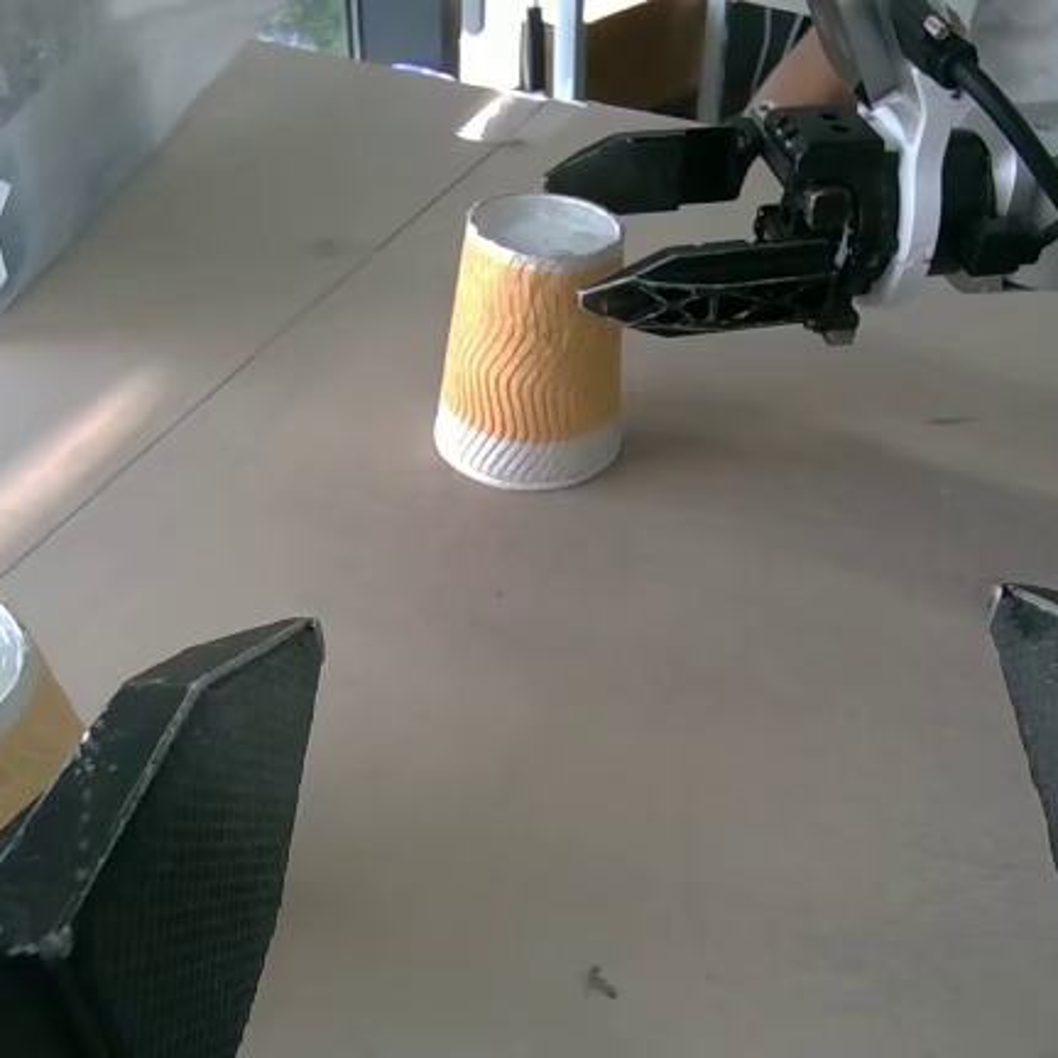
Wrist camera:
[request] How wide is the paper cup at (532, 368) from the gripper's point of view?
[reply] 5.7 cm
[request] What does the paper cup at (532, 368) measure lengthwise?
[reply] 9.9 cm
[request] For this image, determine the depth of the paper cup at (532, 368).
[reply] 31.4 cm
